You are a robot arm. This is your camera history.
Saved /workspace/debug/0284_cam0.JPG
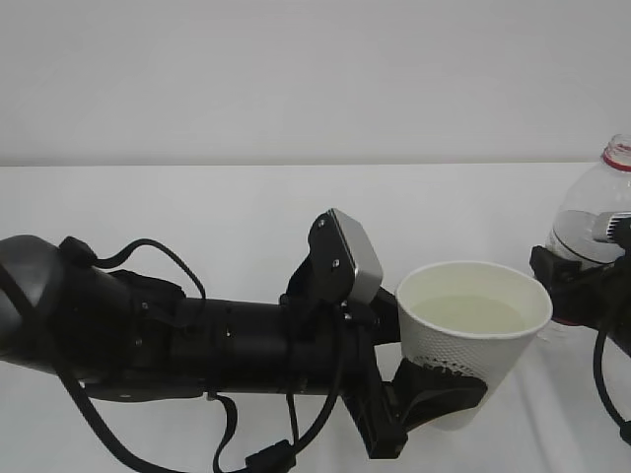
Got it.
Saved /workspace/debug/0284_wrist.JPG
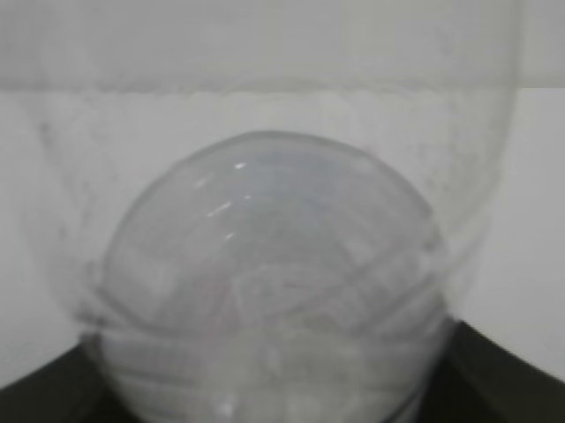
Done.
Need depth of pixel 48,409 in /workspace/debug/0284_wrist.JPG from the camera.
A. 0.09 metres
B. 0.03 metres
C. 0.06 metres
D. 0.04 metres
C
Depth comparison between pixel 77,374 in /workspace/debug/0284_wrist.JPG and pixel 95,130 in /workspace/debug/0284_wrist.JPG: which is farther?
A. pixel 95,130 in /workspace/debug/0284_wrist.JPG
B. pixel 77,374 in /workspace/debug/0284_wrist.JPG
A
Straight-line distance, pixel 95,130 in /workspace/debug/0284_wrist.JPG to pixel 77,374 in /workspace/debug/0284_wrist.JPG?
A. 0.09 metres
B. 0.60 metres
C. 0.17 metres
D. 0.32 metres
D
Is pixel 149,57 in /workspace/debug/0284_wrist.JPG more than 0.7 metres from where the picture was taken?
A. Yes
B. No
B
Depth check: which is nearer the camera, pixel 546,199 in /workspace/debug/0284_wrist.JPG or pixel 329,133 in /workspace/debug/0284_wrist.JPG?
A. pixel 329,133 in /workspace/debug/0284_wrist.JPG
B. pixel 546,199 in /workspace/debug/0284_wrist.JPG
B
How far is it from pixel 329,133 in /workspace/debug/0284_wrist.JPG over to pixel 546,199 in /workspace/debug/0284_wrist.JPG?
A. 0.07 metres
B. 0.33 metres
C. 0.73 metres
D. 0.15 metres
D
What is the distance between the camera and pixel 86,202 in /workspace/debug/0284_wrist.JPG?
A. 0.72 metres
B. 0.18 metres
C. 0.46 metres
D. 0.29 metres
D
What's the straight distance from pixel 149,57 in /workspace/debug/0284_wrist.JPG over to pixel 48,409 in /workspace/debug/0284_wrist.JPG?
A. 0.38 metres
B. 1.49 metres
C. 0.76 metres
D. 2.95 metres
A
